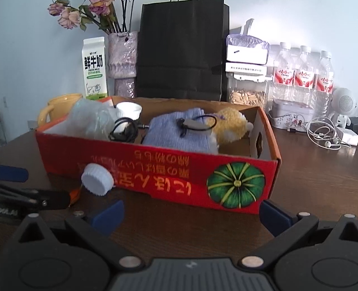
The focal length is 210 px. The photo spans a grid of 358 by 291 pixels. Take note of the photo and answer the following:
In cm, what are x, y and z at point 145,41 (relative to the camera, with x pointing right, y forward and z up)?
(-10.0, 55.2, 30.4)

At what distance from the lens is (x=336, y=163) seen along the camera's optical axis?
0.314 meters

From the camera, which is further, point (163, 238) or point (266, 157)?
point (266, 157)

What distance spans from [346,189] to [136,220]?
1.003ft

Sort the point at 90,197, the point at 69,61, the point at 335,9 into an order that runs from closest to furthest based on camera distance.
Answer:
the point at 90,197 → the point at 335,9 → the point at 69,61

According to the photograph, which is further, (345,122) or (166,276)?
(345,122)

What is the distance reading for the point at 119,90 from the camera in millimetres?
645

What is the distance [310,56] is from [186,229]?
22.64 inches

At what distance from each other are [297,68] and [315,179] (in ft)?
1.228

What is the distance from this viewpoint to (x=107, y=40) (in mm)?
578

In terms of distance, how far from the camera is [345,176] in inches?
10.65

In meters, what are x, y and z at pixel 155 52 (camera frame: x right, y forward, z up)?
(-0.069, 0.555, 0.267)

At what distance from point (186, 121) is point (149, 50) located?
1.203 ft

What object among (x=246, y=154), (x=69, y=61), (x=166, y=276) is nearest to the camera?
(x=166, y=276)

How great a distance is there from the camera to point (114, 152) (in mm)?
224

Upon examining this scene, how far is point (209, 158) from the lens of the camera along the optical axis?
0.643 feet

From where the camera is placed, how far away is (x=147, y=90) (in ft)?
1.994

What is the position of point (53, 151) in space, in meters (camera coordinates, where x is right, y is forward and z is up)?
(-0.179, 0.258, -0.006)

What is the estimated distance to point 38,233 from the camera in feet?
0.222

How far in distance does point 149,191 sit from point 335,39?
25.68 inches

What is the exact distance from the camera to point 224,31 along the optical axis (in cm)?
46.4

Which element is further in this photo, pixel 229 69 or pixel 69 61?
pixel 69 61

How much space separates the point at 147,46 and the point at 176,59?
0.101 metres
